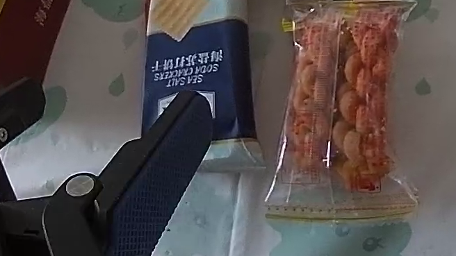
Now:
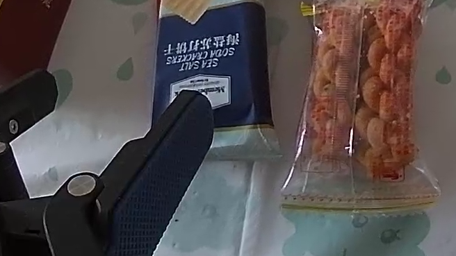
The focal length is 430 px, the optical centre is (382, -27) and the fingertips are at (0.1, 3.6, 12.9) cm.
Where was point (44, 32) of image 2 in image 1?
[38, 49]
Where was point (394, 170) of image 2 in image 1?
[371, 181]
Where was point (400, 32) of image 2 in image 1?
[376, 47]
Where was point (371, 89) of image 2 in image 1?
[347, 103]
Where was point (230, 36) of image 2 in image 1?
[214, 52]
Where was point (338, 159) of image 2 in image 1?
[317, 171]
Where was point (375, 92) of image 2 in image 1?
[351, 106]
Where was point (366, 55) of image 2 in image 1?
[343, 70]
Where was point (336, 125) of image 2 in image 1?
[314, 138]
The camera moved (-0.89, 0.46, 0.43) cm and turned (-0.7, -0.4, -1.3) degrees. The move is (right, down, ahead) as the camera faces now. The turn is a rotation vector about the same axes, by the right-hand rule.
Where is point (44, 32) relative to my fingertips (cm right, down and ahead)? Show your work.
Same point in image 1: (38, 49)
Lens distortion: too large to triangulate
Depth by eye: about 20.0 cm
Right of the camera: about -20.7 cm
Down from the camera: about 3.6 cm
Offset = (right, down, depth) - fingertips = (-20.7, 3.6, 20.0) - (0.1, 3.6, 12.9) = (-20.8, 0.0, 7.1) cm
Between the fingers? no
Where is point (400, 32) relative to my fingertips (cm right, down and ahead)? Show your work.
Same point in image 1: (376, 47)
Lens distortion: small
With the camera's turn undone = (376, 47) rotated by (0.7, 0.4, 1.3) degrees = (377, 41)
Parallax in x = 377 - 400 = -23 px
Pixels from centre = 377 - 382 = -5 px
Depth = (focal length * move right - pixels from centre * move ahead) / parallax = (430 * (-0.89) - (-5) * 0.43) / (-23) = (-382.7 - (-2.15)) / (-23) = -380.55 / (-23) = 16.5 cm
Right of the camera = (x - centre x) * depth / focal length = (400 - 382) * 16.5 / 430 = 0.7 cm
Down from the camera = (y - centre y) * depth / focal length = (32 - (-27)) * 16.5 / 430 = 2.3 cm
Offset = (right, down, depth) - fingertips = (0.7, 2.3, 16.5) - (0.1, 3.6, 12.9) = (0.6, -1.3, 3.6) cm
Between the fingers? no
